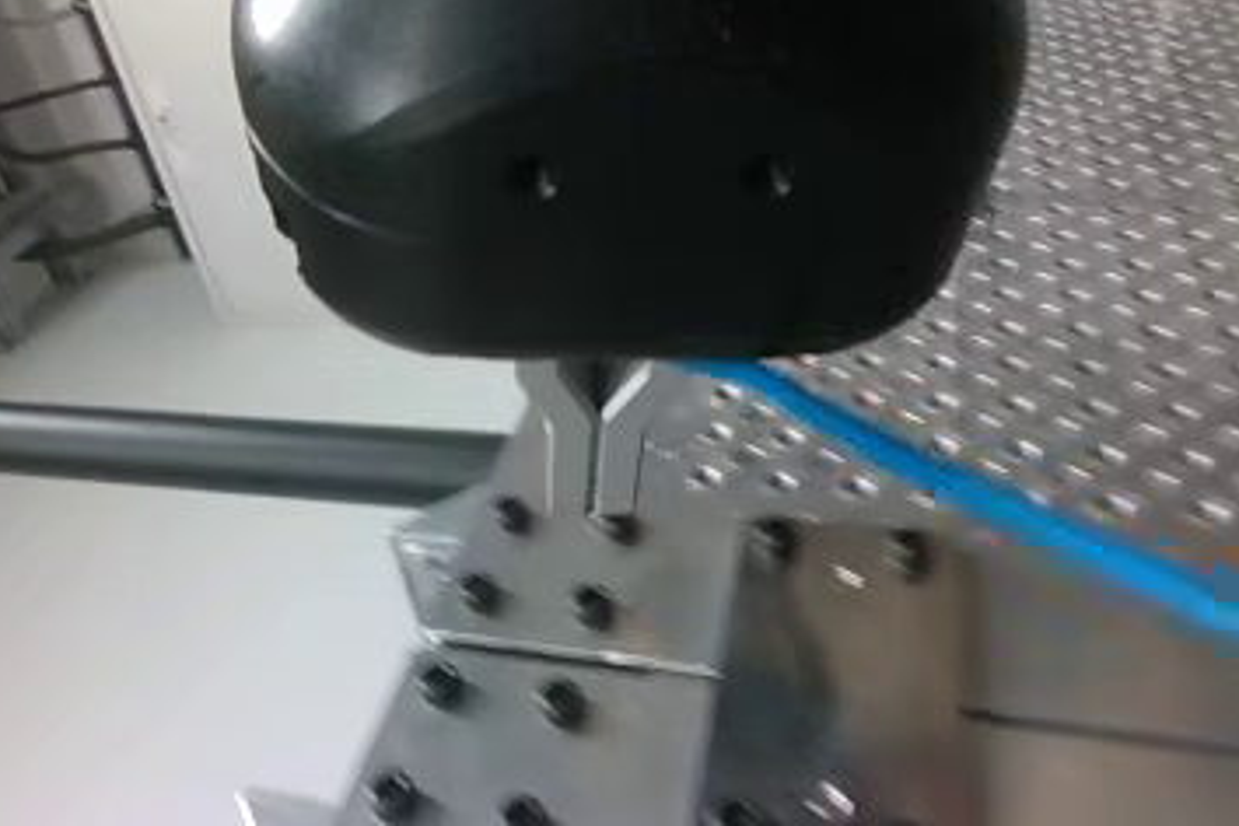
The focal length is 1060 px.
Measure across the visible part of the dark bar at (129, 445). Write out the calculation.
Real span ≈ 2.8 cm
Edges: (127, 481), (131, 411)
Span in the image = √((131 - 127)² + (481 - 411)²) = 70 px
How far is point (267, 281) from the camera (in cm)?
176.9
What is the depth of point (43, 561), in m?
1.407
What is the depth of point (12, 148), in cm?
190.1
